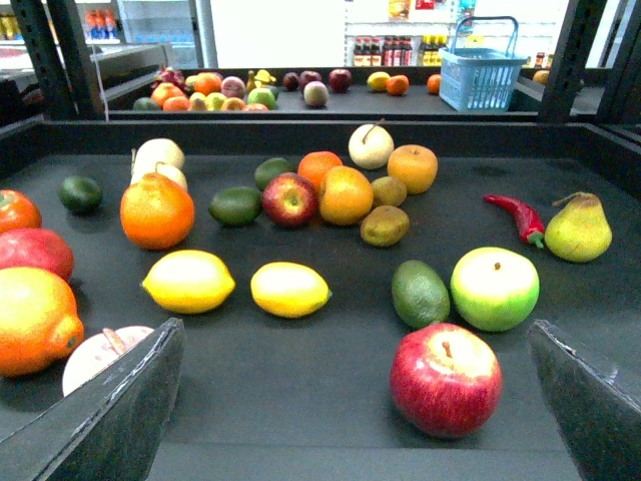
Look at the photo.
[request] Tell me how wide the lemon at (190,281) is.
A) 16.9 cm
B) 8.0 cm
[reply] B
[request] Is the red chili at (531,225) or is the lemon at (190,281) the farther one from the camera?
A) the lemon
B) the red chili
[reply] B
